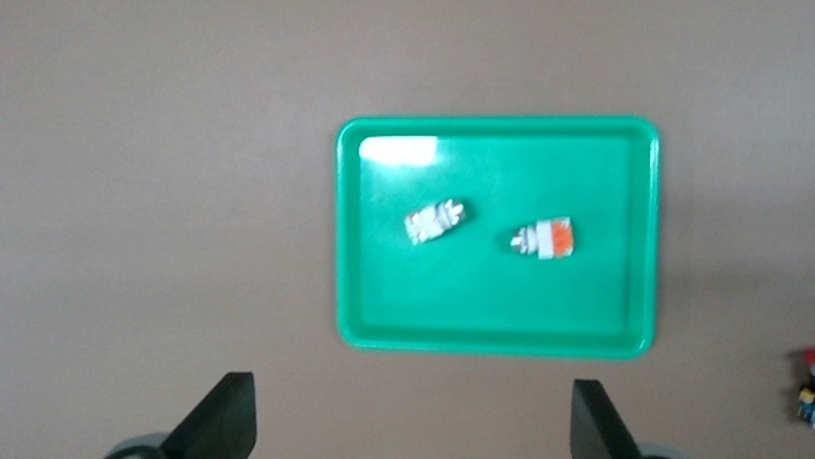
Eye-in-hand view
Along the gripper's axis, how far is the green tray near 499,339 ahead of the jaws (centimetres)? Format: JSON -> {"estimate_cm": 41}
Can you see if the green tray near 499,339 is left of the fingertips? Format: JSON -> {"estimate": false}
